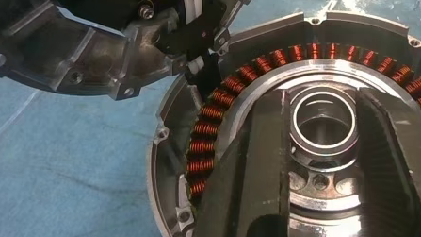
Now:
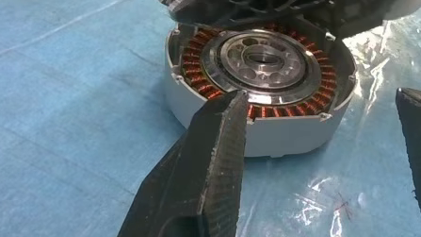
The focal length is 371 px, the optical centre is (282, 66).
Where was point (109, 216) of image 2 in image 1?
out of view
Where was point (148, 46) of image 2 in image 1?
[99, 159]
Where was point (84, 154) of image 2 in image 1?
out of view
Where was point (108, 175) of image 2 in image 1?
out of view
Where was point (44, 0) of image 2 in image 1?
out of view
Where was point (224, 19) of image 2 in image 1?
moved
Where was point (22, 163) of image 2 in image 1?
out of view
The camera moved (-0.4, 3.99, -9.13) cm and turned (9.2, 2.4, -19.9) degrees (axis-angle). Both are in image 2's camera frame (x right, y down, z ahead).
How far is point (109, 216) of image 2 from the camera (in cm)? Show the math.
In image 1: out of view, so can't triangulate
Depth by eye ≈ 13.4 cm
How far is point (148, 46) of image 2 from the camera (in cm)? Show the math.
In image 1: (99, 159)
Lens distortion: small
Without the rotation = (99, 159) rotated by (-9.2, -2.4, 19.9) degrees = (39, 150)
Shift in x = 39 - 148 = -109 px
Pixels from centre = 39 - 282 = -243 px
Depth = (focal length · move right - pixels from centre · move ahead) / shift = (371 · (-0.4) - (-243) · (-9.13)) / (-109) = (-148.4 - 2218.59) / (-109) = -2366.99 / (-109) = 21.7 cm
